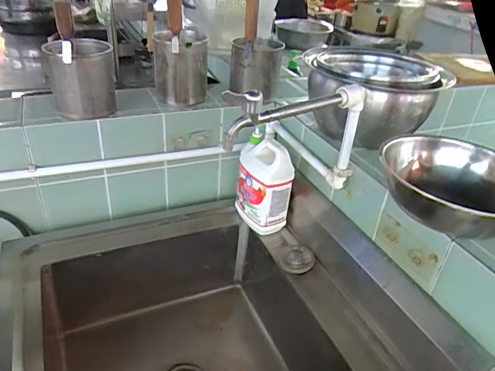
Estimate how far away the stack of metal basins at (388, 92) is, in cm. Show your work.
Edge pixels: (303, 53), (453, 86)
Physical size ≈ 32.3 cm
Apparent size = √((453 - 303)² + (86 - 53)²) = 154 px
Focal length ≈ 400 px
Depth = focal length × physical size / apparent size = 400 × 32.3 / 154 = 83.9 cm
